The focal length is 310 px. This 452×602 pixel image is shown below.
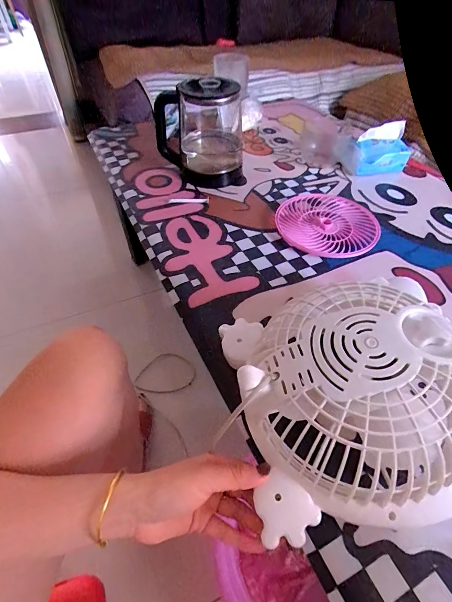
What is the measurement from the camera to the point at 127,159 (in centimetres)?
72.1

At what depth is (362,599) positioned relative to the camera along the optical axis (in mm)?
258

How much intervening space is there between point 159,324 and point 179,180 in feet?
1.22

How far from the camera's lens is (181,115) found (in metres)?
0.61

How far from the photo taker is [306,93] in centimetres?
132.0

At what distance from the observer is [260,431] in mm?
285

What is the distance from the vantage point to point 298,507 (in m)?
0.27

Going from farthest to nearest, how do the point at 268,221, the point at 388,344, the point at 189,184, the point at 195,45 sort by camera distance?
the point at 195,45 → the point at 189,184 → the point at 268,221 → the point at 388,344

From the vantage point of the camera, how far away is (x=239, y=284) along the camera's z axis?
48.7cm

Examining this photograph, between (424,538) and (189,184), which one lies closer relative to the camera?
(424,538)

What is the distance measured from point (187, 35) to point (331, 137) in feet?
3.42

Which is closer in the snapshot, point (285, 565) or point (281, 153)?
point (285, 565)

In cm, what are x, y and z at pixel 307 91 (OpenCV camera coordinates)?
(34.4, -88.3, 131.7)

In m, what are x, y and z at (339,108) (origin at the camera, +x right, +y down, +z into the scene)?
(0.500, -0.849, 1.383)

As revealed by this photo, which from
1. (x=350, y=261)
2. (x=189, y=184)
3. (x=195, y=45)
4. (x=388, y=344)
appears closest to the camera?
(x=388, y=344)

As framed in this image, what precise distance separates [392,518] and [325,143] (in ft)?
2.30

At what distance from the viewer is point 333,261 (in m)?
0.51

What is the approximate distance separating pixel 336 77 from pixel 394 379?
5.057ft

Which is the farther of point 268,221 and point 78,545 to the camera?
point 268,221

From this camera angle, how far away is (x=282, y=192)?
0.66 m

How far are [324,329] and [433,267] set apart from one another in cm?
36.5

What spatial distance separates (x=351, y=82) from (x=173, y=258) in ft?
4.50

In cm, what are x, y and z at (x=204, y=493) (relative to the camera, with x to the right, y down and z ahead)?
(-1.9, 16.8, 27.2)
